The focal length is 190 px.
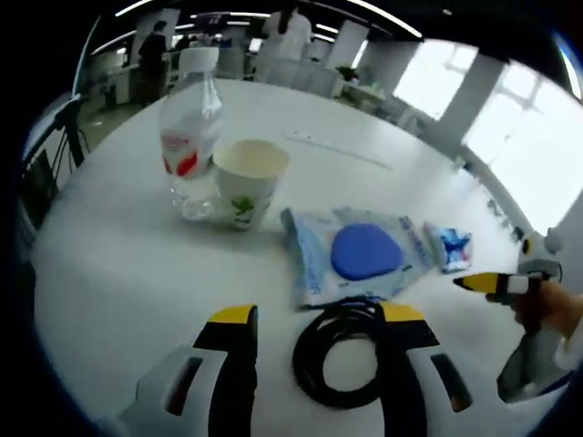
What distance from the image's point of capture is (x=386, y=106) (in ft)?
8.204

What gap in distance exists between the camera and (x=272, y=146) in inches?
7.50

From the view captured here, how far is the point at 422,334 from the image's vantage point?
6.1cm

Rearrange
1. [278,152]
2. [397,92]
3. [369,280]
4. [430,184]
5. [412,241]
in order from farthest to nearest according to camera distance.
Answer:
[397,92] → [430,184] → [412,241] → [369,280] → [278,152]

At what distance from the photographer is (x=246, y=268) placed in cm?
18.3

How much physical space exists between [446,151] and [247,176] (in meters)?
2.952

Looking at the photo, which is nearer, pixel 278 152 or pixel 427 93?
pixel 278 152

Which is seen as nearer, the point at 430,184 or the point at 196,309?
the point at 196,309

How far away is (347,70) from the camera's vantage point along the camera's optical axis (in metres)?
2.515

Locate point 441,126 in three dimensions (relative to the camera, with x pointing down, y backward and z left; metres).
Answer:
(-1.479, -2.132, -1.983)

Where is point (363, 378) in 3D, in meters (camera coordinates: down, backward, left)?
(0.150, -0.139, -0.052)

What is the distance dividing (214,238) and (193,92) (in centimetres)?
14.7

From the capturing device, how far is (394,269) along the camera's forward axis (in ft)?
0.766

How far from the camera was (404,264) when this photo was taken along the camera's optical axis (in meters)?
0.243

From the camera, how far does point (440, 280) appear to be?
0.259 m

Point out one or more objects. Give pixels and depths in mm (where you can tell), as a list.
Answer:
- small blue packet (448, 247): 290 mm
- white worktop (118, 273)
- black cable coil (339, 353)
- clear water bottle (190, 137)
- paper cup (248, 180): 151 mm

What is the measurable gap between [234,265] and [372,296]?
0.152 metres

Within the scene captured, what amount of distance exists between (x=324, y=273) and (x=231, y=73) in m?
2.707
